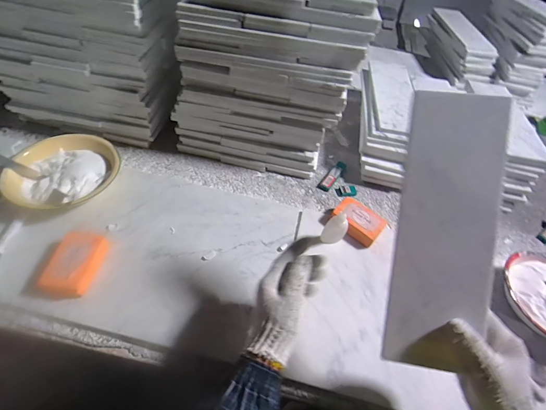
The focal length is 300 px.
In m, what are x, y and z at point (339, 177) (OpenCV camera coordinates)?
(0.153, -0.063, 0.692)

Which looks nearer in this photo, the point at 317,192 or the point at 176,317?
the point at 176,317

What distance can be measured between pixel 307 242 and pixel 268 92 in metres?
0.287

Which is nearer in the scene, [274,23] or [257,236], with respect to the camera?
[274,23]

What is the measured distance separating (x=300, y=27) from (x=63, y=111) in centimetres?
52.0

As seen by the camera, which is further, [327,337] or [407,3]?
[407,3]

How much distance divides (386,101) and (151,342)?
0.669m

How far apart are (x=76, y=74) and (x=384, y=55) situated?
0.975 metres

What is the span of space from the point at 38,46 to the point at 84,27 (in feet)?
0.343

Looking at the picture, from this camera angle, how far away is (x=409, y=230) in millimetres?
339

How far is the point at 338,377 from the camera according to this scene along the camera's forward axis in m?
0.429

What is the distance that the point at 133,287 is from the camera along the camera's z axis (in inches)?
19.01

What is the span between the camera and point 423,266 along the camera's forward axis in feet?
1.110

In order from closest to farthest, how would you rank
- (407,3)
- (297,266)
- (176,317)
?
(297,266) → (176,317) → (407,3)

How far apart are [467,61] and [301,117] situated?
0.697 metres

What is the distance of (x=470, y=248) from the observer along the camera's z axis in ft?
1.088

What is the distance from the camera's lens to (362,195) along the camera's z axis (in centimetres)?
67.4

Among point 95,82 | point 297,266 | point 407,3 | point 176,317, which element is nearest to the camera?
point 297,266

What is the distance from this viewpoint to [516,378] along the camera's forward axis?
29.8 cm

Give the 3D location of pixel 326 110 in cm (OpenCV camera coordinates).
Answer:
(10.1, -17.7, 56.6)

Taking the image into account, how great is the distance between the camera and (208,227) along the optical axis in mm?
563

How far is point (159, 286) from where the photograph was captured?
0.486 meters

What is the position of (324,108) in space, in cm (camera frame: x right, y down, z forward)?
(9.7, -17.9, 56.4)
